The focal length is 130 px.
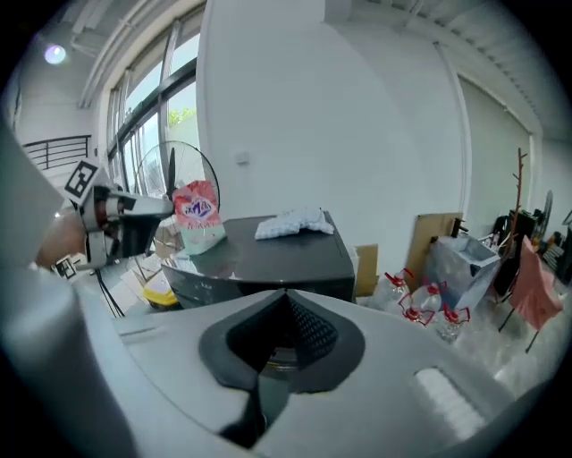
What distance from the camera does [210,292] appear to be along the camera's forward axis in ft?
1.007

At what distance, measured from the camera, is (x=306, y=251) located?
0.345m

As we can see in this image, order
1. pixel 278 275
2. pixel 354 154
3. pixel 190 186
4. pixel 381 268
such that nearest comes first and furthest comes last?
pixel 278 275 < pixel 190 186 < pixel 354 154 < pixel 381 268

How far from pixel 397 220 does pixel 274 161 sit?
1.016 metres

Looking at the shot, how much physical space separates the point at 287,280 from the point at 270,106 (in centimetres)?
105.0

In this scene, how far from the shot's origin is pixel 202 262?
0.360m

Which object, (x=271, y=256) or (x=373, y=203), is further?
(x=373, y=203)

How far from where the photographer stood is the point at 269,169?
912 millimetres

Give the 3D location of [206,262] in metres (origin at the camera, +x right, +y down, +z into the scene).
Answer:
(-0.231, 0.109, 0.356)

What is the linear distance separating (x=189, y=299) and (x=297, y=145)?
0.991 metres

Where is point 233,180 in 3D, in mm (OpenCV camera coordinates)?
(-403, -351, 983)

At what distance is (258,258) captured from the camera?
34.9 cm

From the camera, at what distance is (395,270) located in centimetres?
98.4

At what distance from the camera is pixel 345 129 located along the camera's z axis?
728mm

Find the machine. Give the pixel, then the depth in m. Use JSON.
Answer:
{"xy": [267, 260], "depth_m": 0.331}

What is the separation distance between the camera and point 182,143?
2.191 ft

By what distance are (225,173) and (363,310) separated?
113.8cm

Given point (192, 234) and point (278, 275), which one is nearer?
point (278, 275)
